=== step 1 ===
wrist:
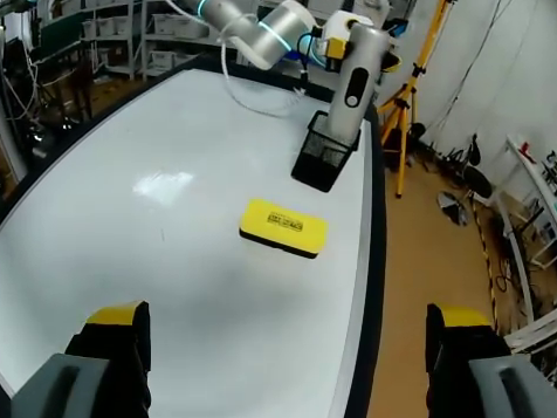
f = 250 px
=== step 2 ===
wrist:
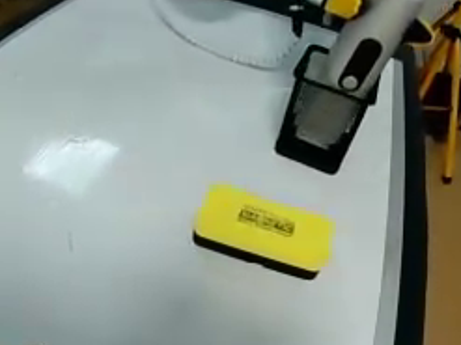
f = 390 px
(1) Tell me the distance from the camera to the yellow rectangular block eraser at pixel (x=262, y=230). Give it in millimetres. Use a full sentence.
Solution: In this image, the depth of the yellow rectangular block eraser at pixel (x=262, y=230) is roughly 310 millimeters.
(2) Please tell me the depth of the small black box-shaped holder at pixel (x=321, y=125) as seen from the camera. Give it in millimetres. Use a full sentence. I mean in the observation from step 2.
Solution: The small black box-shaped holder at pixel (x=321, y=125) is at a depth of 375 millimeters.
